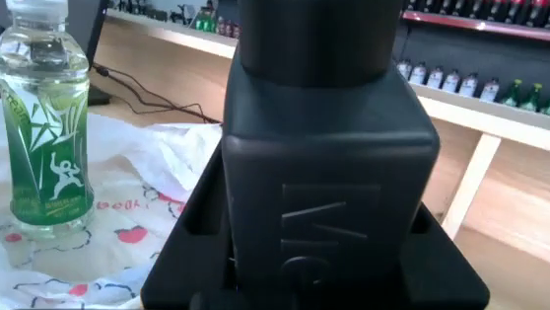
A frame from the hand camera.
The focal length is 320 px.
distance from camera to point (58, 96)?
259 mm
distance from camera to point (207, 92)?
695 mm
distance from camera to point (516, 283)?
410 mm
